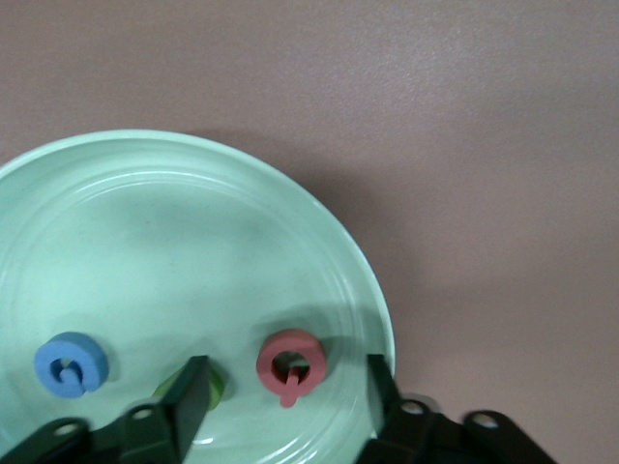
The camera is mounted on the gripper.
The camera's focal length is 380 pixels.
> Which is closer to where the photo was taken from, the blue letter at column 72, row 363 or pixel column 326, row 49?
In this photo, of the blue letter at column 72, row 363 and pixel column 326, row 49, the one closer to the camera is pixel column 326, row 49.
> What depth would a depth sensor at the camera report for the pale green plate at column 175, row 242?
Measured from the camera, the pale green plate at column 175, row 242 is 164 millimeters away.
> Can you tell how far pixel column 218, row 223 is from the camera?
Pixel column 218, row 223 sits 162 millimeters from the camera.
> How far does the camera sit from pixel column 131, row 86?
The camera's distance to pixel column 131, row 86 comes out to 155 millimeters.
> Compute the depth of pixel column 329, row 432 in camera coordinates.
In camera coordinates, pixel column 329, row 432 has a depth of 180 millimeters.
